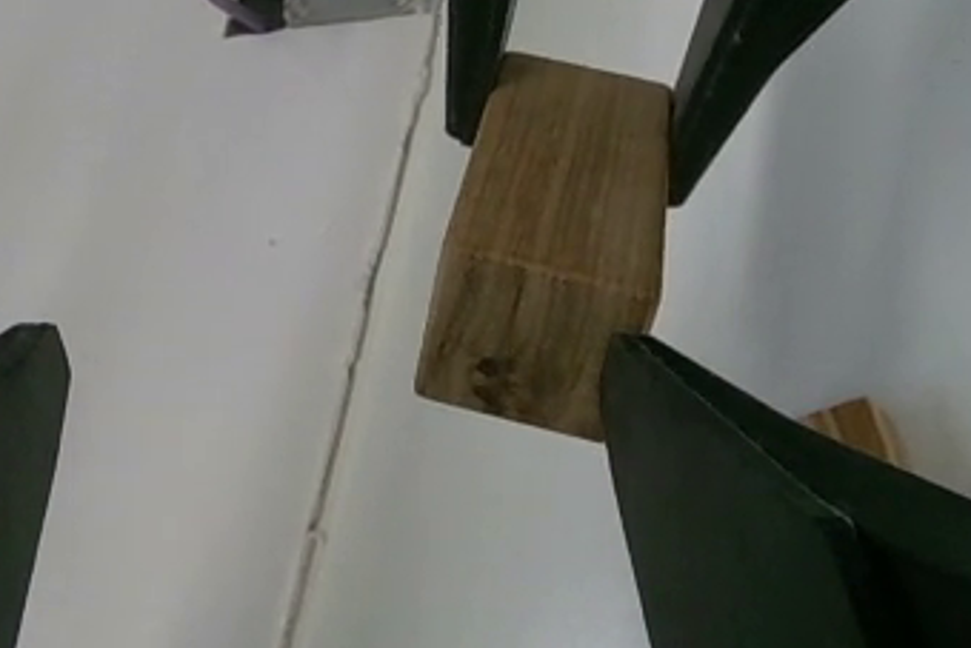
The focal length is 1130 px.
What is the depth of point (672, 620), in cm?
12.0
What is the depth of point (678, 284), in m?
0.385
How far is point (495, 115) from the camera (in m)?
0.177
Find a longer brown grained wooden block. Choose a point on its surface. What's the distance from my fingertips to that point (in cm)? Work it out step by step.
Where the fingertips would meet: at (322, 374), depth ≈ 14.9 cm
Longer brown grained wooden block: at (555, 246), depth ≈ 15.1 cm
Ahead = object depth - fingertip depth = 15.1 - 14.9 = 0.2 cm
Right of the fingertips ≈ 3.1 cm
Down from the fingertips ≈ -1.7 cm
Straight-line distance = sqrt(ahead^2 + right^2 + down^2) = sqrt(0.2^2 + 3.1^2 + (-1.7)^2) = 3.5 cm
